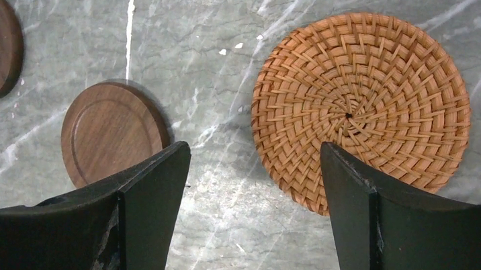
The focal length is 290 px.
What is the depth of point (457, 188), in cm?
14.1
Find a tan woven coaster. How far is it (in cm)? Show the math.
Location: (360, 88)
Edge pixels: (253, 131), (464, 87)
Size in the image = √((464 - 253)² + (131 - 87)²) = 216 px
True size ≈ 10.5 cm
Distance = focal length × true size / size in the image = 290 × 10.5 / 216 = 14.1 cm
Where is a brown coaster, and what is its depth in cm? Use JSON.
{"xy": [115, 129], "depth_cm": 19.5}
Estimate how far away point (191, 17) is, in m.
0.177
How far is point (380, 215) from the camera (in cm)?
7.2
